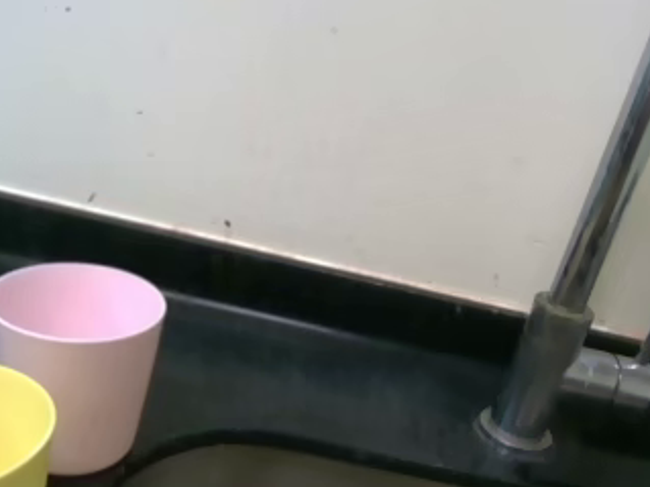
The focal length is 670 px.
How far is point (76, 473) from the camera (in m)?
0.306
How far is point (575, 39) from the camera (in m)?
0.440
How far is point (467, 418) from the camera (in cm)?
43.2
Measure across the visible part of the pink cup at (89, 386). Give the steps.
True size ≈ 10.4 cm
Endpoints: (67, 262), (104, 467)
Size in the image = √((104 - 67)² + (467 - 262)²) = 208 px
